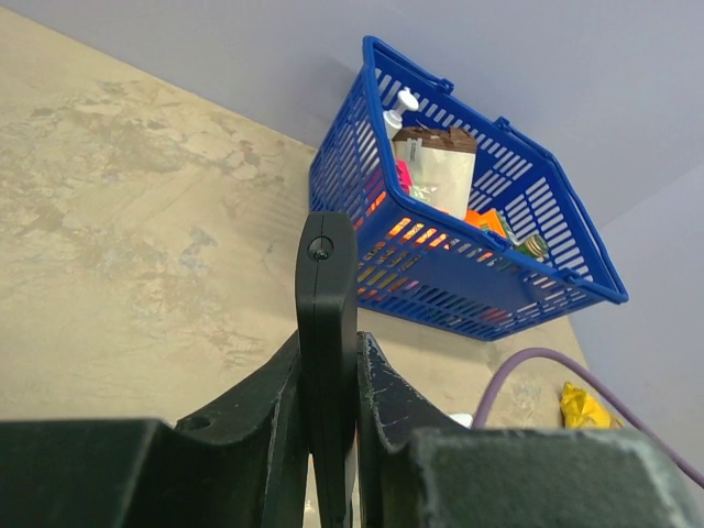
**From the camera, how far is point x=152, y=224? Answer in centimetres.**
45.0 centimetres or so.

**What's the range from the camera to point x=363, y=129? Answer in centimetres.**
48.0 centimetres, roughly.

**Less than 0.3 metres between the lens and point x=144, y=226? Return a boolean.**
false

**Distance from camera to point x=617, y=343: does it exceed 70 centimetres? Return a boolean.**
true

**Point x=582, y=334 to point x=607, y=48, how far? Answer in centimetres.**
About 55.6 centimetres, straight-line.

